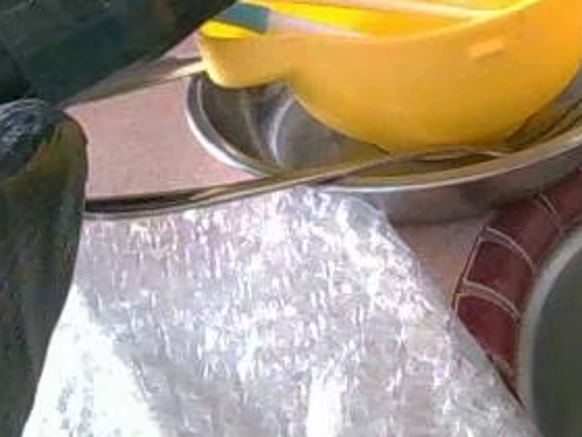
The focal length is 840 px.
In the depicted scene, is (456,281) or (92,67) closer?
(92,67)

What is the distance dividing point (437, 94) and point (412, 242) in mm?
46

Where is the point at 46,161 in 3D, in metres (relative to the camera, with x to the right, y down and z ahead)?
(-0.026, -0.006, 0.088)

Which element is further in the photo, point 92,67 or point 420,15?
point 420,15

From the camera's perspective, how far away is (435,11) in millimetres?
266

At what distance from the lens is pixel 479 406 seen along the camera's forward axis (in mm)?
173

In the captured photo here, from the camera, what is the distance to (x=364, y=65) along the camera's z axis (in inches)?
9.03

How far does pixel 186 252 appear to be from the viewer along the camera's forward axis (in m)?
0.233

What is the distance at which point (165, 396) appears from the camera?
194mm

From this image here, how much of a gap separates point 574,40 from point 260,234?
10.7cm

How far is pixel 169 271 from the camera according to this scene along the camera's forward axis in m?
0.229

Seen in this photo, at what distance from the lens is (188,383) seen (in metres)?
0.196

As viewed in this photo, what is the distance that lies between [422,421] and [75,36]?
0.381ft

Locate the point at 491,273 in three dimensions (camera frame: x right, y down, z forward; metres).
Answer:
(0.057, 0.015, 0.240)

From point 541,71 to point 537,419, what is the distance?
95mm

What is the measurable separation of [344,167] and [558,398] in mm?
91

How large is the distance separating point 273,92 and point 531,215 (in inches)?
4.28

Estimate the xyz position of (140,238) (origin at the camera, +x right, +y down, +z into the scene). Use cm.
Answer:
(-4.4, 0.5, 24.1)

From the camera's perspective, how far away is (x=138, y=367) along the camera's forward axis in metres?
0.204

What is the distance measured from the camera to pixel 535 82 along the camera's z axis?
0.237m
